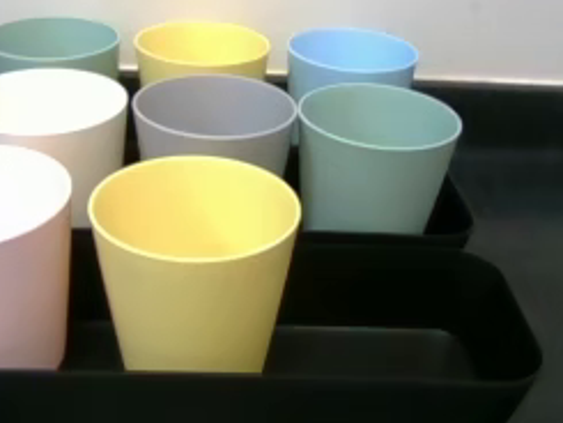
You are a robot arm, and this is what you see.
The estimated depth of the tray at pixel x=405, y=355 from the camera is 338 mm.
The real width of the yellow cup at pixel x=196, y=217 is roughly 64 mm.
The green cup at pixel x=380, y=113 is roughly 66 mm across.
